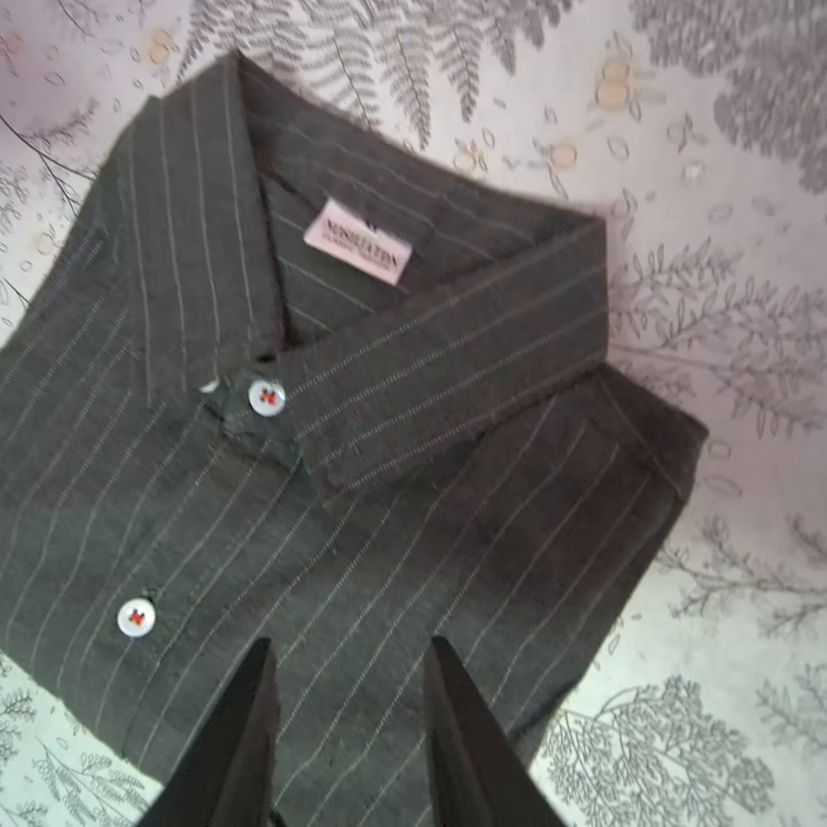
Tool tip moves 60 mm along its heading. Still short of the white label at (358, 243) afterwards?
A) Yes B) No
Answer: A
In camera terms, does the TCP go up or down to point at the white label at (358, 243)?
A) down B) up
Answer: B
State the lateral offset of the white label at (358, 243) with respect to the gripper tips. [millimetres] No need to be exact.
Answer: 5 mm right
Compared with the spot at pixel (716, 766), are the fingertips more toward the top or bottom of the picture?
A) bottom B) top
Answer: B
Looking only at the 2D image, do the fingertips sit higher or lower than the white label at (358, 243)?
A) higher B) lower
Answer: B
